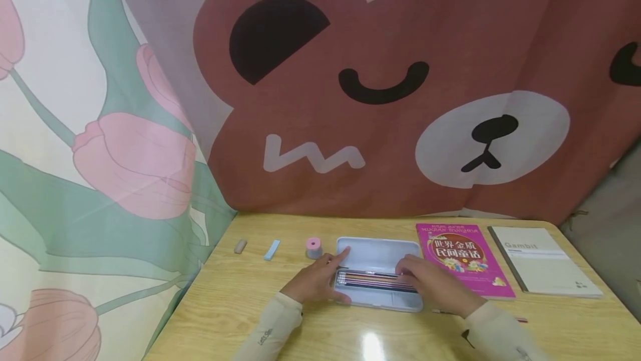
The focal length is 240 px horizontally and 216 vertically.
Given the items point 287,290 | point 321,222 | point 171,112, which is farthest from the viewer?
point 321,222

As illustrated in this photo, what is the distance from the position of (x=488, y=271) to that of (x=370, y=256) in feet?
0.935

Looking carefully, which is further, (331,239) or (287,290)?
(331,239)

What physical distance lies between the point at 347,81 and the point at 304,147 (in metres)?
0.213

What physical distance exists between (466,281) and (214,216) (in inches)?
28.00

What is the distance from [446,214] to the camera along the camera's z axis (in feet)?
2.496

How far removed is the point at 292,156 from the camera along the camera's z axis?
0.662m

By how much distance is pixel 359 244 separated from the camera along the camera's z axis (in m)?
0.607

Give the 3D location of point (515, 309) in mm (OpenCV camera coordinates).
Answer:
(422, 305, 505)

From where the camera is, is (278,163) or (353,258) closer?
(353,258)

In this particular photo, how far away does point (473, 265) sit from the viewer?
23.22 inches

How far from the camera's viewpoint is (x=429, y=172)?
25.03 inches

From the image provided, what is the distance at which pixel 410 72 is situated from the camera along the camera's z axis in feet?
1.601

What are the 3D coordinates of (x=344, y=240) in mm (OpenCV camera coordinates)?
(68, 172, 615)

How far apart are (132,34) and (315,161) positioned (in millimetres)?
484

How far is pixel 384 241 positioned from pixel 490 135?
0.371 meters

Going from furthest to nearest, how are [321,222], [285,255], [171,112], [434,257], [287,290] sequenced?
1. [321,222]
2. [285,255]
3. [434,257]
4. [171,112]
5. [287,290]

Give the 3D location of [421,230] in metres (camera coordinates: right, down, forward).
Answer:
(0.309, 0.165, 0.705)

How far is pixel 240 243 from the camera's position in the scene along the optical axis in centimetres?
73.5

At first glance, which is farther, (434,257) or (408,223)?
(408,223)

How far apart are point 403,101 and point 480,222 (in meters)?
0.479

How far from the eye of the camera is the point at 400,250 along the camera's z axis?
0.587 metres

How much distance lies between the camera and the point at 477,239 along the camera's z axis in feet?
2.136
